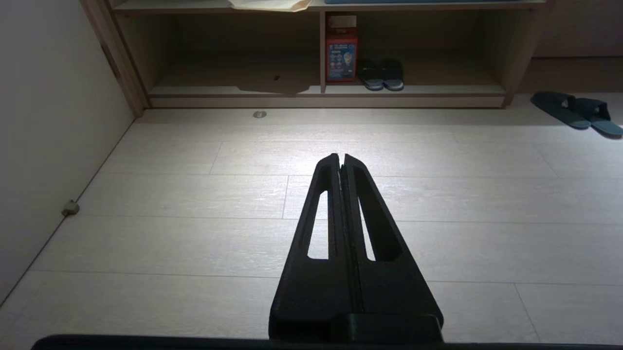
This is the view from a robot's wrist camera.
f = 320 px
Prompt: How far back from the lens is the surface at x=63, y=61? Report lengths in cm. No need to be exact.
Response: 103

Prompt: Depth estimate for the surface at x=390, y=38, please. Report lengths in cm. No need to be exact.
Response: 169

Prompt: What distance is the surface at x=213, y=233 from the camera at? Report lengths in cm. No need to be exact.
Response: 95

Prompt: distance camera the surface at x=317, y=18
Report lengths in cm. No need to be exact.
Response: 162

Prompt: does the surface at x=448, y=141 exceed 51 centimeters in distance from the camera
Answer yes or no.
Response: yes

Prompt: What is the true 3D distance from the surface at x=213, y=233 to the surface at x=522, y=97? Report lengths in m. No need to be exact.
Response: 1.47

